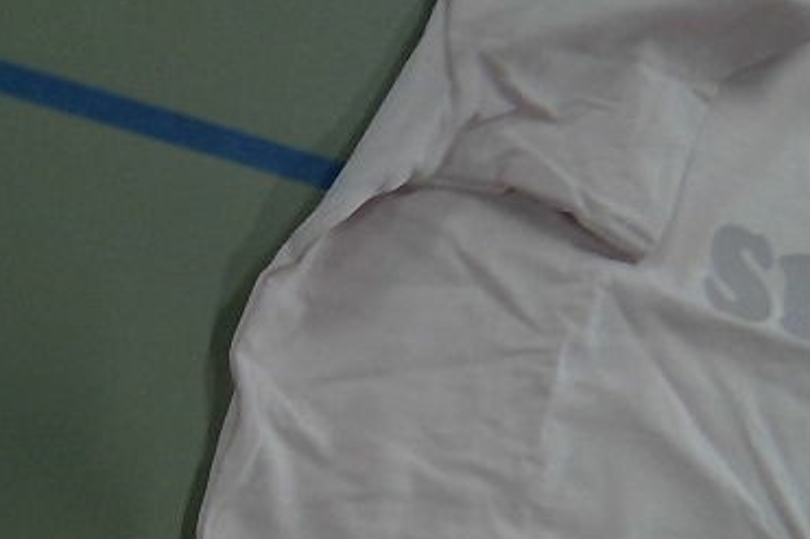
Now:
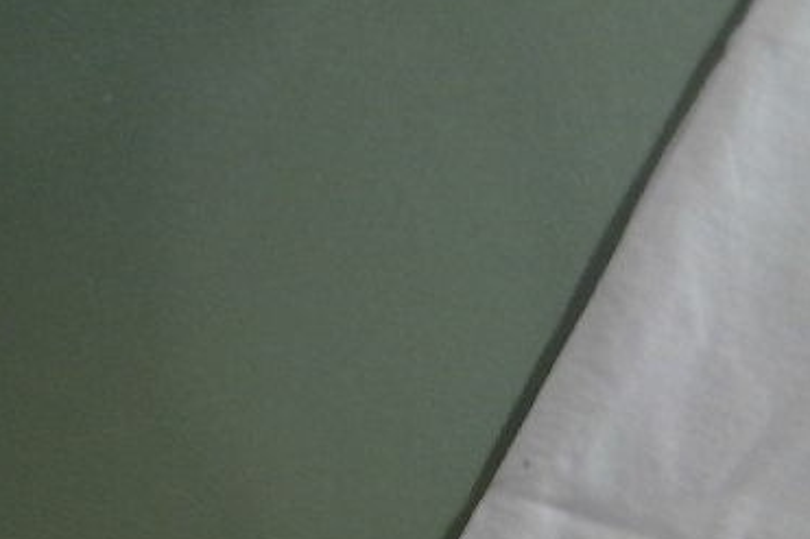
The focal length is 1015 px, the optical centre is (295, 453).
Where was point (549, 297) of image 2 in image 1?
out of view
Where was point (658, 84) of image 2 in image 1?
out of view
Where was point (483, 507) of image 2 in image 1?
out of view
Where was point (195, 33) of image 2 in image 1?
out of view
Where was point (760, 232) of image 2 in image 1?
out of view
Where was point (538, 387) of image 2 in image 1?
out of view
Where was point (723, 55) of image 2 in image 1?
out of view
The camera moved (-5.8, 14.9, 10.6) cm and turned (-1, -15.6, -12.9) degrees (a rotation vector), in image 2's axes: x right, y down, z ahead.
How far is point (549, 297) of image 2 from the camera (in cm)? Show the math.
Match in image 1: out of view, so can't triangulate
Depth by eye ≈ 16.3 cm
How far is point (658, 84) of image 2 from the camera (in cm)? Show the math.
Match in image 1: out of view, so can't triangulate
Depth by eye ≈ 16.5 cm
